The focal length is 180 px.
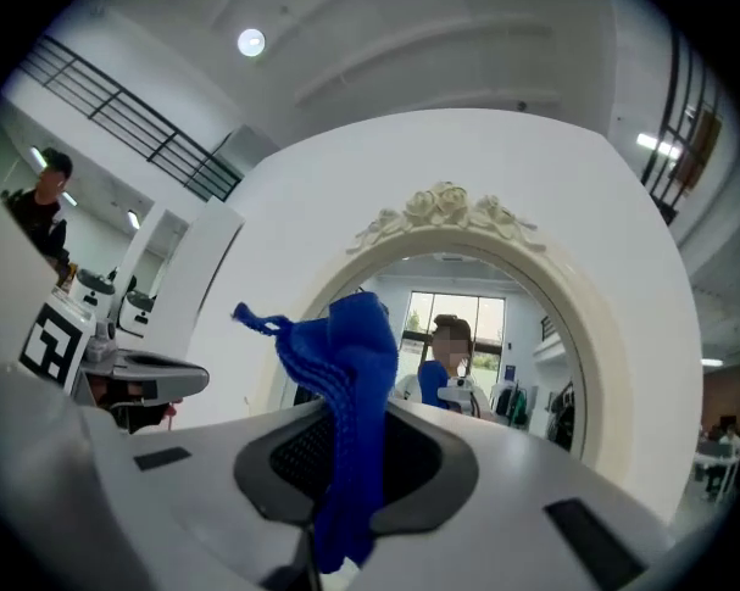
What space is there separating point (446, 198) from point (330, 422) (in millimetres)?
295

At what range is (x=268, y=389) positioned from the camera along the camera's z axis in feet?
0.92

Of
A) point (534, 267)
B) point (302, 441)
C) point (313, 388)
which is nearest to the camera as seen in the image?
point (302, 441)

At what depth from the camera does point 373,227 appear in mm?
305

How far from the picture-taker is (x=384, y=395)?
84 millimetres

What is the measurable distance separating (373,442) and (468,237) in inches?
10.52

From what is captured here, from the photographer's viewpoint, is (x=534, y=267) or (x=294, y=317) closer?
(x=534, y=267)

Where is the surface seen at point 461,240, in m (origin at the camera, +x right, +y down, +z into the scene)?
(0.136, -0.082, 0.254)

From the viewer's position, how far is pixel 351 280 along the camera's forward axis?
1.107 feet

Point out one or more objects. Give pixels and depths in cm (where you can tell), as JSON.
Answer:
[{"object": "mirror", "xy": [498, 340]}, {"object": "cloth", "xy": [351, 389], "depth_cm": 8.3}]

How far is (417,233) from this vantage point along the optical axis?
0.28m

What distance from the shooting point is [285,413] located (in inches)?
2.84

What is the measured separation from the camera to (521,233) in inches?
7.57

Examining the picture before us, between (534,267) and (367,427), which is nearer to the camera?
(367,427)

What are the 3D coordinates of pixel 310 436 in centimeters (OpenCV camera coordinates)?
(-2.5, 5.9, 6.3)

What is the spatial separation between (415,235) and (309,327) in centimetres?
24.1

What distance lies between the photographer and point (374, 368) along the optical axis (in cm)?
8.6
